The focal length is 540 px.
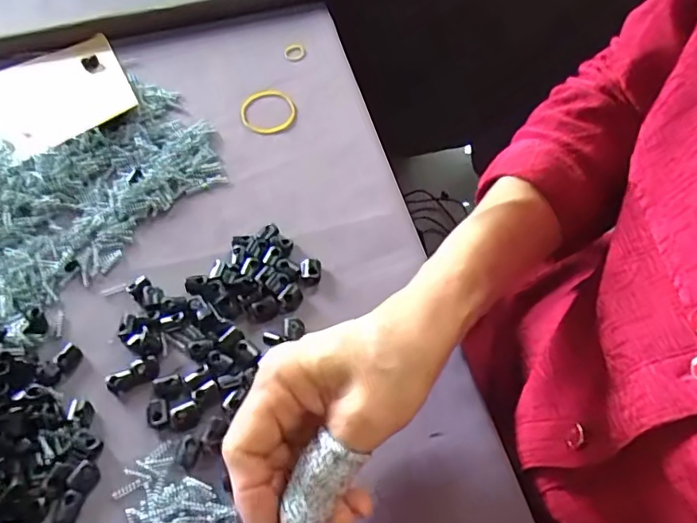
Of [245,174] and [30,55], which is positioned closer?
[245,174]

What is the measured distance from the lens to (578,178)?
0.299 m

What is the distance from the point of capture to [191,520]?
0.877ft

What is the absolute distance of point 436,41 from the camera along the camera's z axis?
0.644 metres

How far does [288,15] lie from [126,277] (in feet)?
1.028

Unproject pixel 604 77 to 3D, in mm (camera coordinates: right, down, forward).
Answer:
(150, -108, 318)

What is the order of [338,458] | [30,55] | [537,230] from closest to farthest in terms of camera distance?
[338,458] → [537,230] → [30,55]

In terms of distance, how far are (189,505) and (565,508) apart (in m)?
0.187

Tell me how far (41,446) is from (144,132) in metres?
0.240

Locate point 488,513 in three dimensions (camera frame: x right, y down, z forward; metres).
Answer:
(0.068, 0.123, 0.270)

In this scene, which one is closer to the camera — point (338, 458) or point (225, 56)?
point (338, 458)

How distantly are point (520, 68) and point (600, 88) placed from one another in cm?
44.5

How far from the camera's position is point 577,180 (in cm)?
29.8

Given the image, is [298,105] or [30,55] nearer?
[298,105]

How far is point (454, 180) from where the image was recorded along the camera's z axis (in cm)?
106.4

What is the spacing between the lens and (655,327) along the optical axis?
9.85 inches

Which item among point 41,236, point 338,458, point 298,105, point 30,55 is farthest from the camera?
point 30,55

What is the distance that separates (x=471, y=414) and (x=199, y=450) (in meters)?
0.147

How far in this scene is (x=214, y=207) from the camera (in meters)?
0.387

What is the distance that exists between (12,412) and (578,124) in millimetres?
353

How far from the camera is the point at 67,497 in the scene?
27.3 centimetres

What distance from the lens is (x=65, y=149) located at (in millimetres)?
404

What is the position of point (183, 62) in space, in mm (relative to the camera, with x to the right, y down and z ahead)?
(-154, -185, 488)
